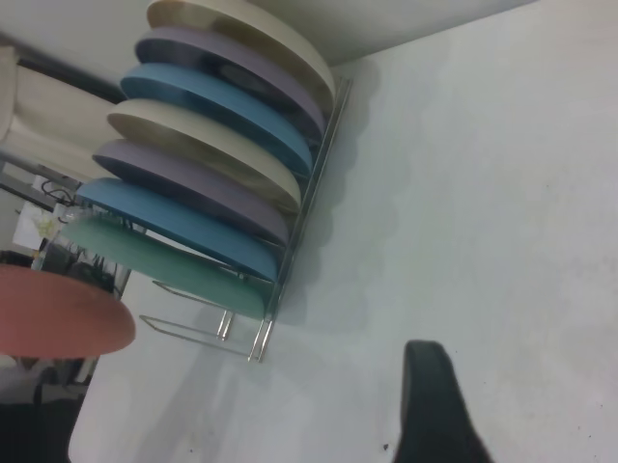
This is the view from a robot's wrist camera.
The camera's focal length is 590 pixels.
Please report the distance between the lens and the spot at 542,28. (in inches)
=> about 16.6 in
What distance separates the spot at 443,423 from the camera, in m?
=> about 0.092 m
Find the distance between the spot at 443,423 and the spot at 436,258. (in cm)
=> about 33.7 cm
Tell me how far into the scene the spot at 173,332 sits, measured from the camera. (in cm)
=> about 76.0 cm
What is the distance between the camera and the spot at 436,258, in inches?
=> about 16.6 in
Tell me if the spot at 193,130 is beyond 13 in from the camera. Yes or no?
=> yes
